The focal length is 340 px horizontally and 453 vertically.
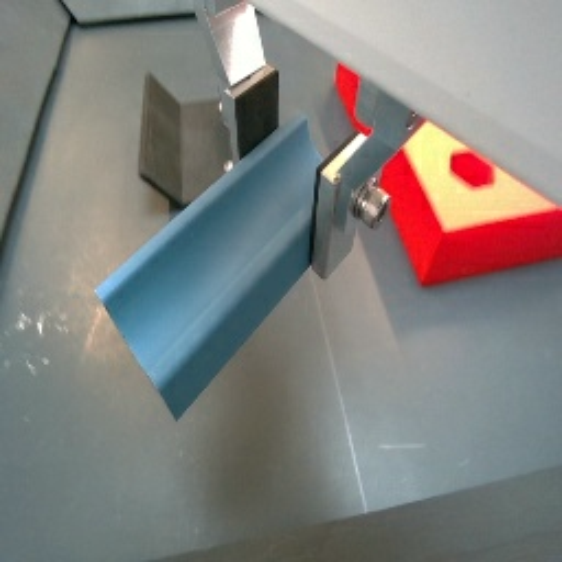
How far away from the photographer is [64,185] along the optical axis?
32.2cm

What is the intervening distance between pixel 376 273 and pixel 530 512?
14.6cm

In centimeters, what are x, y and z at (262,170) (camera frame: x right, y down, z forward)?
(-0.5, -3.5, 14.5)

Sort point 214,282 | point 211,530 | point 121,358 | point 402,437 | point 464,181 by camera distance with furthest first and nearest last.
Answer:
point 464,181 → point 121,358 → point 402,437 → point 211,530 → point 214,282

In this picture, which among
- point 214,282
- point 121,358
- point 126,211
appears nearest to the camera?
point 214,282

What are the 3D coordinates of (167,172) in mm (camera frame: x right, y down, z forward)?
(-94, -72, 303)

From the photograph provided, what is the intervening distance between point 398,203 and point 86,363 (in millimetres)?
259

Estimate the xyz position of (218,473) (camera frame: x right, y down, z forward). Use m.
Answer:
(-0.034, 0.087, 0.206)

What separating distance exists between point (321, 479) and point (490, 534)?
0.285ft

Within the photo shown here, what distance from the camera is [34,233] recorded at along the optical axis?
294 mm

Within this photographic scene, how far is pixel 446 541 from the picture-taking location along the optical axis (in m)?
0.166

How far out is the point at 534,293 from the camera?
0.268 meters

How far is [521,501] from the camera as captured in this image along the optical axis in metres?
0.185

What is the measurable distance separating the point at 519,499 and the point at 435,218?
136mm

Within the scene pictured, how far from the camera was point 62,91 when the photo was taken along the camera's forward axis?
39.4cm

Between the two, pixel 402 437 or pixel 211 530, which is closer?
pixel 211 530

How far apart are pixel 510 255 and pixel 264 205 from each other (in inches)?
8.92

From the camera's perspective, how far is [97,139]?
13.91 inches

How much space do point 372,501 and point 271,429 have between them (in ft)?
0.222

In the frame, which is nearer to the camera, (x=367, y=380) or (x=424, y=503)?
(x=424, y=503)

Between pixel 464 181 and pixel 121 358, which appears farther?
pixel 464 181

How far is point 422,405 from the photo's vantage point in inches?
8.90

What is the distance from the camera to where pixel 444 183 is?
0.251 m
